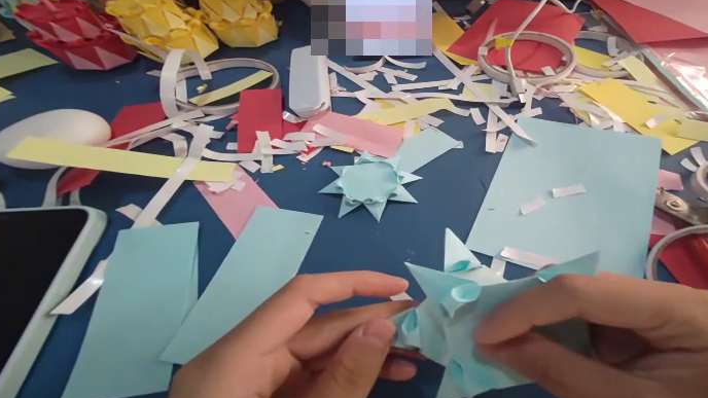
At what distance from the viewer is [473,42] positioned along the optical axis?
0.934 ft

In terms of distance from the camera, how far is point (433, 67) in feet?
0.899

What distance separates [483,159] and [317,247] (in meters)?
0.137

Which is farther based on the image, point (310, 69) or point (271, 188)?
point (310, 69)

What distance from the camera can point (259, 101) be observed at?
0.271 metres

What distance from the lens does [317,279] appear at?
0.429 ft

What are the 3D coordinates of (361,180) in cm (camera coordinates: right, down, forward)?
(0.6, -1.7, 22.0)

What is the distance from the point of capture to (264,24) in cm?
29.7

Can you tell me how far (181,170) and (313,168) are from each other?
0.084m

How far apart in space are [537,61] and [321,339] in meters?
0.319

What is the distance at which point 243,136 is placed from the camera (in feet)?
0.862

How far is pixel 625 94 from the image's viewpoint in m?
0.224

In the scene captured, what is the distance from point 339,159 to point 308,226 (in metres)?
0.066

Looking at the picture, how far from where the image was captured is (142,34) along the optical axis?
11.07 inches

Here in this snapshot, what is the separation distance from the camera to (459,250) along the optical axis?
0.492 feet

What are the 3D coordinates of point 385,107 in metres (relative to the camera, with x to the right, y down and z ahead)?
(0.025, -0.099, 0.256)

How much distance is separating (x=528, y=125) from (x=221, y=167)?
0.232 meters

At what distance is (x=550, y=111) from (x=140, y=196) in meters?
0.304

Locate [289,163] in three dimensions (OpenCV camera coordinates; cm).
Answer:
(-4.4, -3.5, 24.8)
